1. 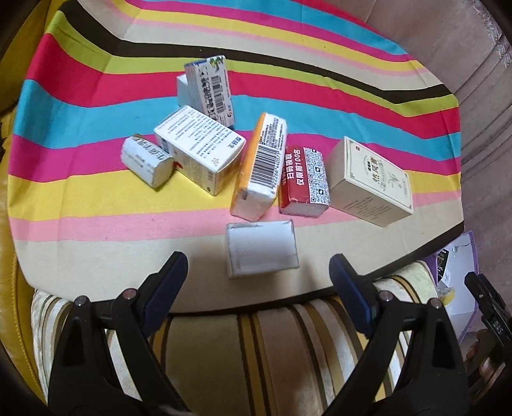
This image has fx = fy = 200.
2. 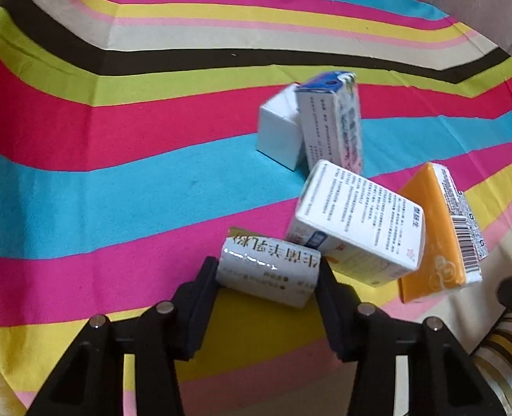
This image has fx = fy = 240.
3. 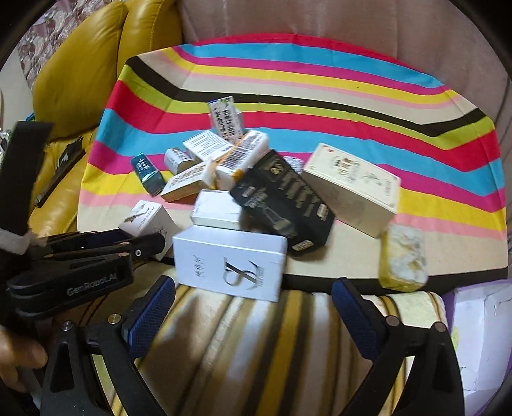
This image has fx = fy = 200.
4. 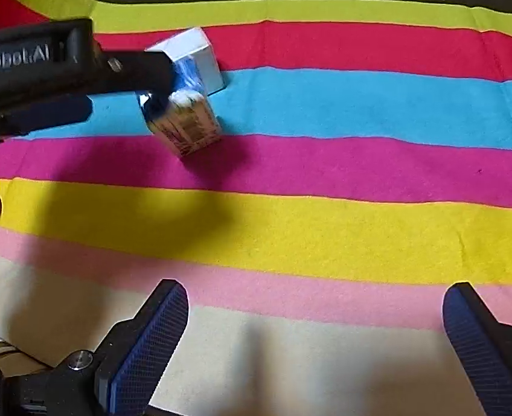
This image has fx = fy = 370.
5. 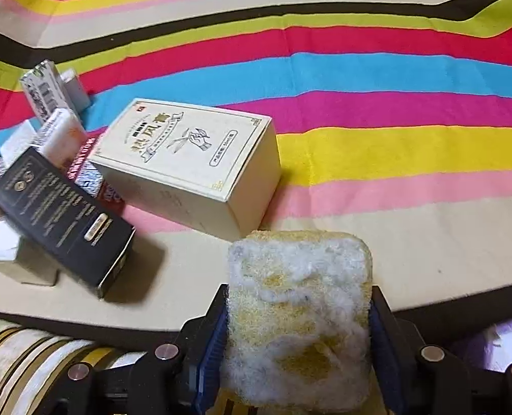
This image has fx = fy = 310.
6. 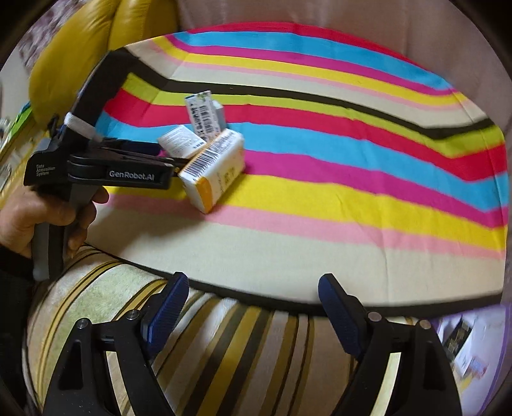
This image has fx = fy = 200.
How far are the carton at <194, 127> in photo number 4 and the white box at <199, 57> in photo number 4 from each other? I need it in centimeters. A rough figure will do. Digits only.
6

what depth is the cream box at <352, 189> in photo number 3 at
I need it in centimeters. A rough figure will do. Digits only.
15

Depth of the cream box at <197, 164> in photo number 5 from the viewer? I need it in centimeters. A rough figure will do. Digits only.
14

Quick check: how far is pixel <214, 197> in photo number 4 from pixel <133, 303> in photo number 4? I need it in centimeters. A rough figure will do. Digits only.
7

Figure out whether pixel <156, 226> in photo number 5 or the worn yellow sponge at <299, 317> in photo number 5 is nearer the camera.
worn yellow sponge at <299, 317> in photo number 5

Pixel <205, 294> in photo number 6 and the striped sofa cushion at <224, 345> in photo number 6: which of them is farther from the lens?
pixel <205, 294> in photo number 6

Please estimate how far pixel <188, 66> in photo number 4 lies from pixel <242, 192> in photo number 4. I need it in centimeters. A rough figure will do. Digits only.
8

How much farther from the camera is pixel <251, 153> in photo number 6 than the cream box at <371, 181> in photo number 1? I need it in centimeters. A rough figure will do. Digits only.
8

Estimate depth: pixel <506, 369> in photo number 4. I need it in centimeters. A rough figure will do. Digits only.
6

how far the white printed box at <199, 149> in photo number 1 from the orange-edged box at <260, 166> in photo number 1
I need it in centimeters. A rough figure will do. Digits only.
4

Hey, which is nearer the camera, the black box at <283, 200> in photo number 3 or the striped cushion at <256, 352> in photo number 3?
striped cushion

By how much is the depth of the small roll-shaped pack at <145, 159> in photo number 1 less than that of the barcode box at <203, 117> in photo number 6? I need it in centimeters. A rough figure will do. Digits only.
8

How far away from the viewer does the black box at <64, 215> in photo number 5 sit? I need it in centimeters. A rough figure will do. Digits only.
13

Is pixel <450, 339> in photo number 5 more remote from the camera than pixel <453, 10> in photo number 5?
nope

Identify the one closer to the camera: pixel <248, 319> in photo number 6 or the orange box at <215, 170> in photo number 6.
pixel <248, 319> in photo number 6

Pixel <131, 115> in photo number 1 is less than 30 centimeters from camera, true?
yep

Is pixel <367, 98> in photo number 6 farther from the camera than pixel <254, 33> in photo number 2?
yep

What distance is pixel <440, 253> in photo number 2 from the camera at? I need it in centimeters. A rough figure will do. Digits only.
9

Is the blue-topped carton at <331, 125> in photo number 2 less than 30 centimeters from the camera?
yep

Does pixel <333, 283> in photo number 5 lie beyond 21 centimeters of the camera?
nope

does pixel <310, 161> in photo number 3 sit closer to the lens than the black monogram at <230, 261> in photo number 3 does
nope

